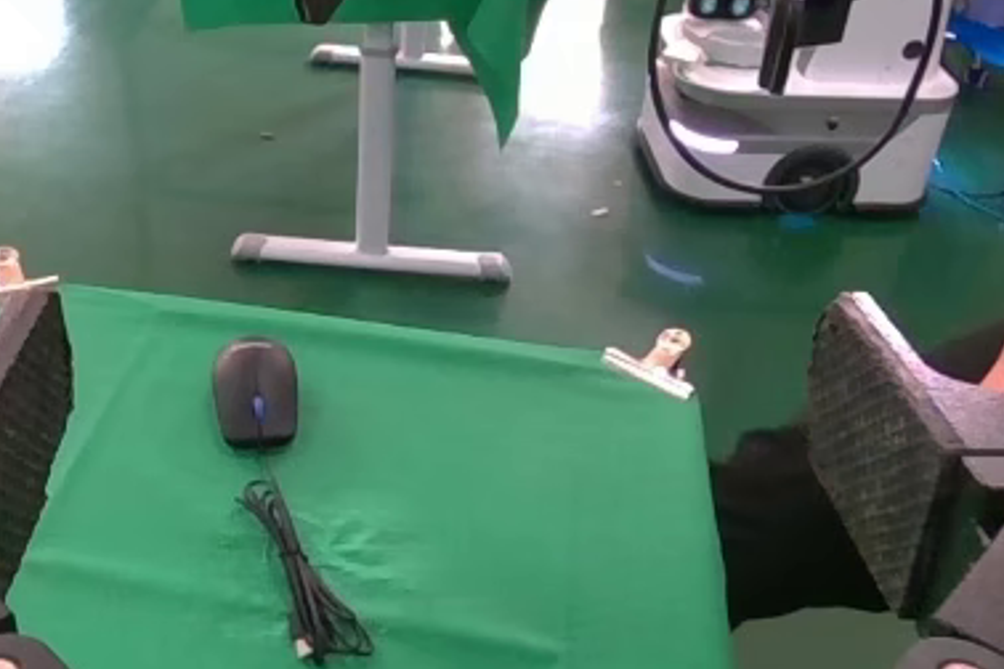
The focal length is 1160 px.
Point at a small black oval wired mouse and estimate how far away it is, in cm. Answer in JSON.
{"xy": [258, 396], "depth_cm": 80.1}
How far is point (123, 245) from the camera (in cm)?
243.3
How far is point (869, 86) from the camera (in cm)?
250.5
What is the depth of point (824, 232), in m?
2.61
